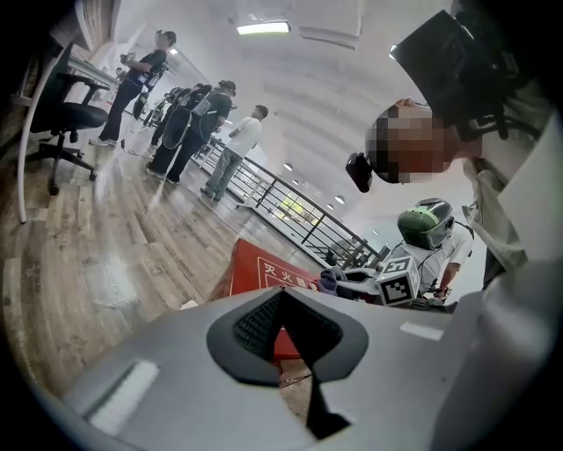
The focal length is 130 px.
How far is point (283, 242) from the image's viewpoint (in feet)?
8.759

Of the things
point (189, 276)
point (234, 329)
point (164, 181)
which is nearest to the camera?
point (234, 329)

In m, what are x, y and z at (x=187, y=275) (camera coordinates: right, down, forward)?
(-0.543, 0.304, 0.657)

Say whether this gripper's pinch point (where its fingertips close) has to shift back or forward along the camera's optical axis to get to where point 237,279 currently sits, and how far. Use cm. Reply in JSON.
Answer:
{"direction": "forward", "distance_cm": 4.7}

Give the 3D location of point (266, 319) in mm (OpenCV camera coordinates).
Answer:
(-9, 65, 78)

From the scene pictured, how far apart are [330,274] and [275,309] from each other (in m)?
0.245

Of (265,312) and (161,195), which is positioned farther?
(161,195)

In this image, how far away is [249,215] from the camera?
8.950 ft

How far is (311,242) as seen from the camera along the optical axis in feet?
10.891

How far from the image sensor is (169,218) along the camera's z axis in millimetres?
931

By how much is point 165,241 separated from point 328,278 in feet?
3.214

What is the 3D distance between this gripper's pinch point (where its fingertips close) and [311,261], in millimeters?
2890

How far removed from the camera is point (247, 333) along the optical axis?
0.197 feet

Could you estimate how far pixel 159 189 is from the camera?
3.683 feet

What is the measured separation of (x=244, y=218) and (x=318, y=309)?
237.0 centimetres

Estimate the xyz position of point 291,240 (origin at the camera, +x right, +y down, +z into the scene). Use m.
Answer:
(0.251, 0.409, 3.053)

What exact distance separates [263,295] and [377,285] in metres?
0.265

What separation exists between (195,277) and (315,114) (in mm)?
4772

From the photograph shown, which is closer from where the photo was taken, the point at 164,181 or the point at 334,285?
the point at 334,285

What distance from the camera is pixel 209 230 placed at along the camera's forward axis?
4.078 ft

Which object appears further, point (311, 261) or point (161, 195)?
point (311, 261)

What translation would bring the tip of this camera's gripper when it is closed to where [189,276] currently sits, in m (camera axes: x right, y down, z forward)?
(-0.541, 0.256, 0.549)

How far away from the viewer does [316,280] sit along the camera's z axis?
0.301 metres

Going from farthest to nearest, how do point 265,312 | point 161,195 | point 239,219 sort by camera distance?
point 239,219, point 161,195, point 265,312

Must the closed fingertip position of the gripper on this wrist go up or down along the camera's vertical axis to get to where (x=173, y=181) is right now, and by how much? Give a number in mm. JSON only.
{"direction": "up", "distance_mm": 628}

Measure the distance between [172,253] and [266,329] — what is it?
36.33 inches

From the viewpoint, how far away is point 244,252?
0.714 feet
